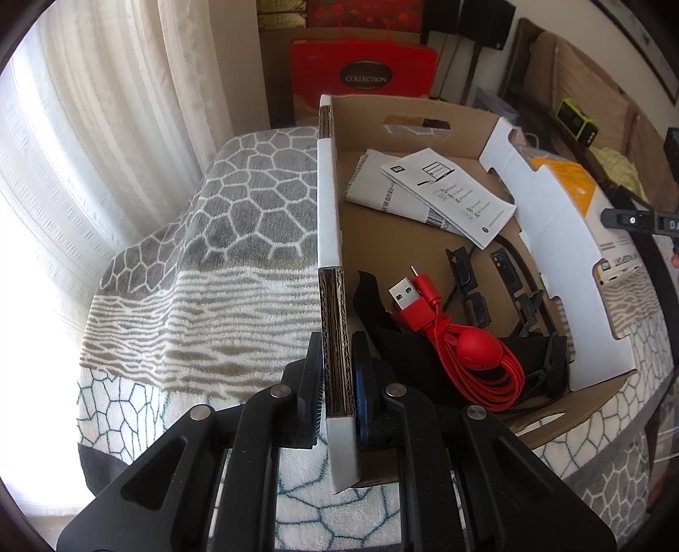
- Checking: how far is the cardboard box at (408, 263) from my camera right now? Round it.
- 0.17 metres
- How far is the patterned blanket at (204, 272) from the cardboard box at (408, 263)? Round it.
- 0.14 metres
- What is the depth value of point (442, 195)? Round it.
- 0.19 metres
